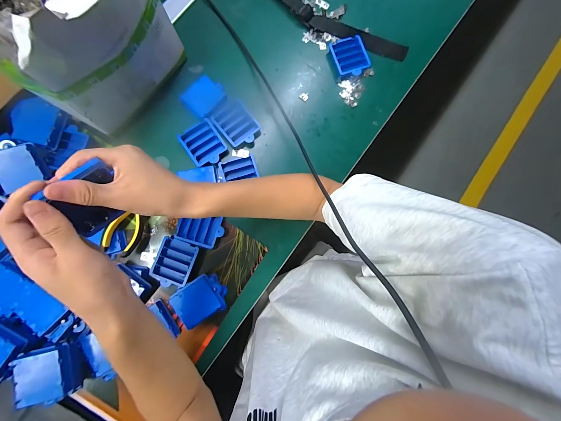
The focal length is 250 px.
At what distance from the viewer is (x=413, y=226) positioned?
0.736 ft

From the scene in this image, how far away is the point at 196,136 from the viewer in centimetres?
45.4

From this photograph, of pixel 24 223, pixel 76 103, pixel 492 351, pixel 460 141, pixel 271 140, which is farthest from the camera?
pixel 460 141

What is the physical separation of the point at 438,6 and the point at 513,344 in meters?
0.650

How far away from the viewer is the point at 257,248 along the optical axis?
0.450m

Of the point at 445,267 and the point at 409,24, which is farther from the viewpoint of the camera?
the point at 409,24

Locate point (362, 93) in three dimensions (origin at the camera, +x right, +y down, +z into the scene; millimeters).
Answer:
(164, -235, 502)

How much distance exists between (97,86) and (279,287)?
0.438 metres

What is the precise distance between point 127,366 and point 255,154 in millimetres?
361

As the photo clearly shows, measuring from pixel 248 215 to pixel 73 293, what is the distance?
20.0 cm

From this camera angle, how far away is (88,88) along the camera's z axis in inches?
13.63

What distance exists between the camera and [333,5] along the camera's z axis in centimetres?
51.7

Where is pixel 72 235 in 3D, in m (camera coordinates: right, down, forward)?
(-0.183, 0.022, 0.221)

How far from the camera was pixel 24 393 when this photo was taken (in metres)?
0.341

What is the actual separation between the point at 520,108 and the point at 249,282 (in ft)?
6.188

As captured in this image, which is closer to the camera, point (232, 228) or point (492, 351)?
point (492, 351)

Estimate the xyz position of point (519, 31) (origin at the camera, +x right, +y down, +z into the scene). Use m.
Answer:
(1.439, -1.078, 1.506)

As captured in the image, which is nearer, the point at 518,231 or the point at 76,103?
the point at 518,231

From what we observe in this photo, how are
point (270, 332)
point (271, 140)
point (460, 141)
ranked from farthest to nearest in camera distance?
point (460, 141) → point (271, 140) → point (270, 332)

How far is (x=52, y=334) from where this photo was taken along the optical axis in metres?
0.360

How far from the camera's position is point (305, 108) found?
48.8 centimetres

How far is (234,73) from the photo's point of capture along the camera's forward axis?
1.581ft

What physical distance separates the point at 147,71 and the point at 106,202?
27.0 cm
